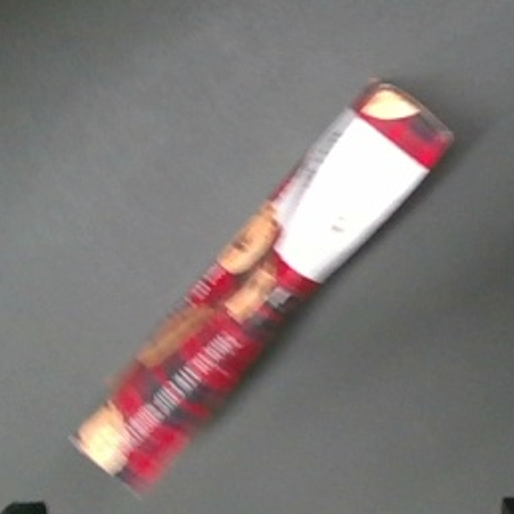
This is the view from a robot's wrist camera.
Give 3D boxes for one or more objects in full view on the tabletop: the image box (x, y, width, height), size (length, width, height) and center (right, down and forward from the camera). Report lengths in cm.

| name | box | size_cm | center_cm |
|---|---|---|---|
| red snack packet | [72, 82, 380, 410] | [25.2, 5.2, 5.8] | [0.0, 1.6, 41.7] |

